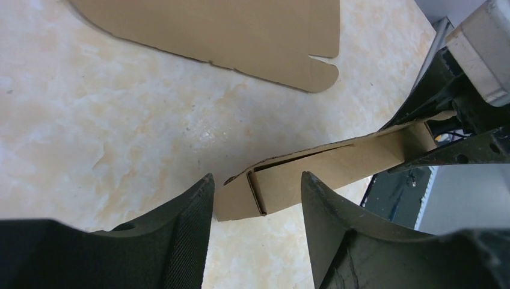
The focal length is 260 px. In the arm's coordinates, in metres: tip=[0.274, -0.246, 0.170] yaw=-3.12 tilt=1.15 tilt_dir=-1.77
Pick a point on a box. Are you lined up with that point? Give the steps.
Box: pixel (261, 192)
Going straight down, the gripper lands at: (197, 191)
Error right in the image: about 0.015 m
Error up in the image: about -0.006 m
Image right, in the arm's axes = (cos(yaw), sin(yaw)) = (cos(-3.12), sin(-3.12)) = (-1.000, -0.022)
Image up, in the arm's axes = (-sin(yaw), cos(yaw)) = (0.022, -1.000)
Move = error right * image right + error up * image up = 0.015 * (-1.000, -0.022) + (-0.006) * (0.022, -1.000) = (-0.015, 0.006) m
New position = tip + move = (0.274, -0.246) + (-0.015, 0.006) = (0.259, -0.240) m
Distance to move = sqrt((-0.015)^2 + 0.006^2) = 0.016 m
Lined up (within 0.02 m)? 0.016 < 0.02, so yes
